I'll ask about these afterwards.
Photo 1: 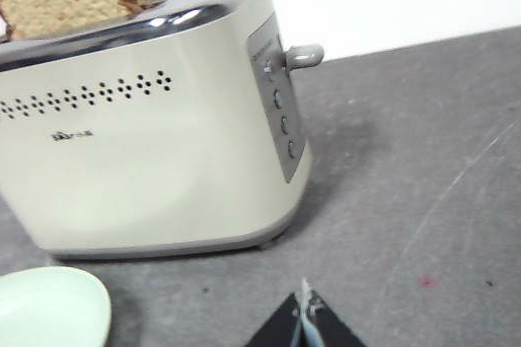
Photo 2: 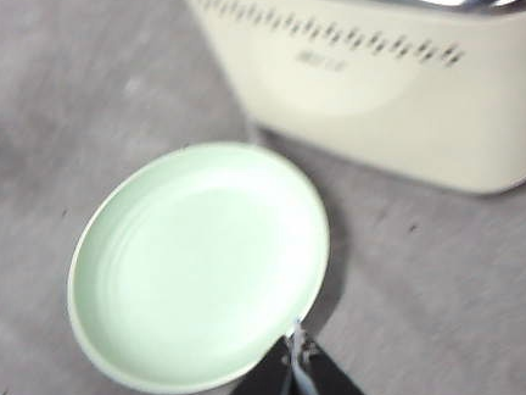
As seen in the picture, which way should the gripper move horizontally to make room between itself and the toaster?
Left.
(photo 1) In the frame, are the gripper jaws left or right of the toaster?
Right.
